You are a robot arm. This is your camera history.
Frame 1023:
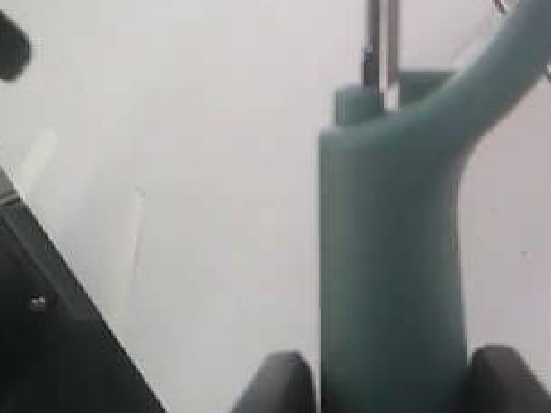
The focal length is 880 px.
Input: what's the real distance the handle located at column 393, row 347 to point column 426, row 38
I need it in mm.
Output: 293
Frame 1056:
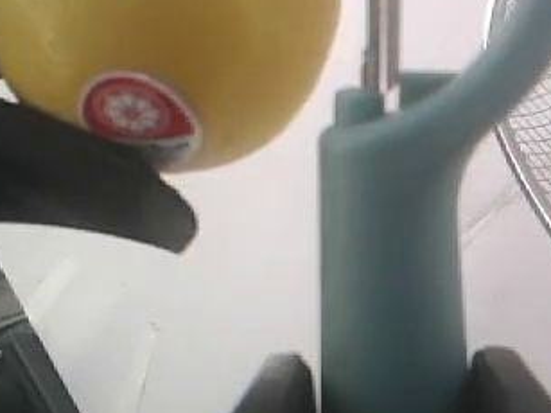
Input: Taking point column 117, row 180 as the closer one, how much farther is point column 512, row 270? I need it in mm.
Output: 245
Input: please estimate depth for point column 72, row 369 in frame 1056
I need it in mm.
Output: 551
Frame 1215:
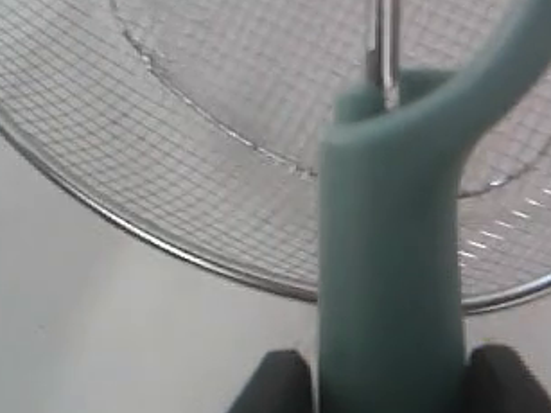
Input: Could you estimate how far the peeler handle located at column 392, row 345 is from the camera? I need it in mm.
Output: 103
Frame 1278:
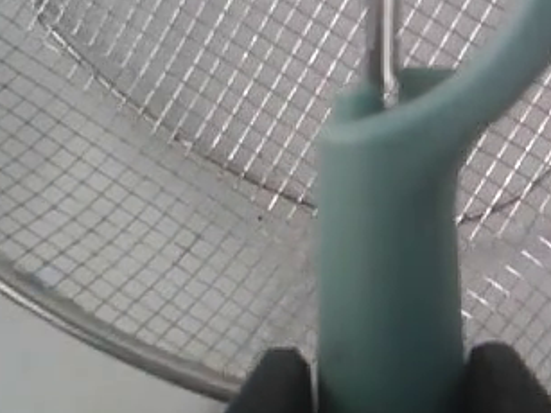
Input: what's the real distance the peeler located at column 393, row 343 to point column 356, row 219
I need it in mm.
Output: 15
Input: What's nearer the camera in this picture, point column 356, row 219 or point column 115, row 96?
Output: point column 356, row 219
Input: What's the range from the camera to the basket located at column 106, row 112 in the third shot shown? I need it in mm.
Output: 382
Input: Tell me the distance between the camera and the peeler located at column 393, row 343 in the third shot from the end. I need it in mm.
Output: 102
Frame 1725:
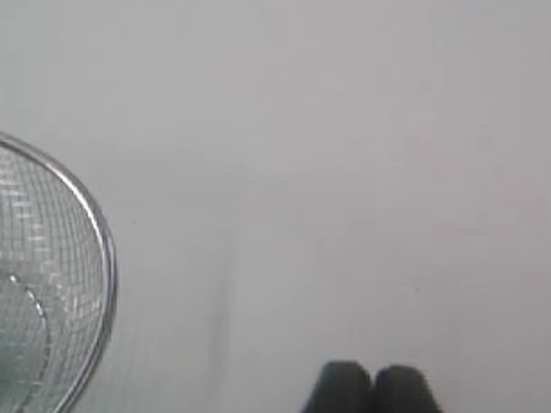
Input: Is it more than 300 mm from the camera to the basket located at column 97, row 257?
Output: yes
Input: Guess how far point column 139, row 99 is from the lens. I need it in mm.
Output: 551
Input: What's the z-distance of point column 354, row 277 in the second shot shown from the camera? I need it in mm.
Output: 103
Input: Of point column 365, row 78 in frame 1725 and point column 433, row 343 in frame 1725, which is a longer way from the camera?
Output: point column 365, row 78 in frame 1725
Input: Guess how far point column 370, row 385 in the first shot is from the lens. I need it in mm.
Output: 104
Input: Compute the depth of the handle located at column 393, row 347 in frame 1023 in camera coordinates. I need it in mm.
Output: 103
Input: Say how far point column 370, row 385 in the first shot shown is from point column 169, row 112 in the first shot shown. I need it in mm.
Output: 397
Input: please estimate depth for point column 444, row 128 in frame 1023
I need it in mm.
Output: 102
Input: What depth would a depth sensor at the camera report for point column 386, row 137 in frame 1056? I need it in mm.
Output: 101
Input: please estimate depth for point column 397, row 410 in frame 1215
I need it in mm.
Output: 103
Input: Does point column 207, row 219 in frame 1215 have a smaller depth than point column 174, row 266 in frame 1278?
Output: no
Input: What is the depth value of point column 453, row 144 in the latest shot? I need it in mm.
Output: 505
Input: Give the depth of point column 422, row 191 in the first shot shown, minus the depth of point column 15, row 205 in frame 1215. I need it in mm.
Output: -289
